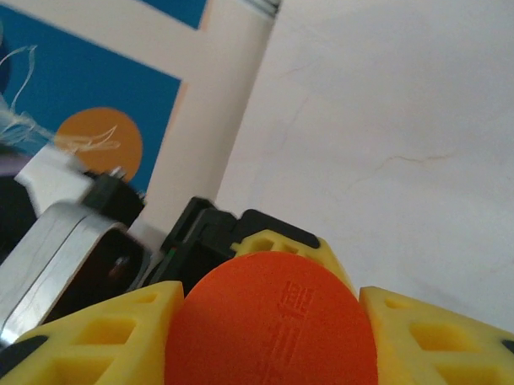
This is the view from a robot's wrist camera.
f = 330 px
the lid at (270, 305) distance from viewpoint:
8 centimeters
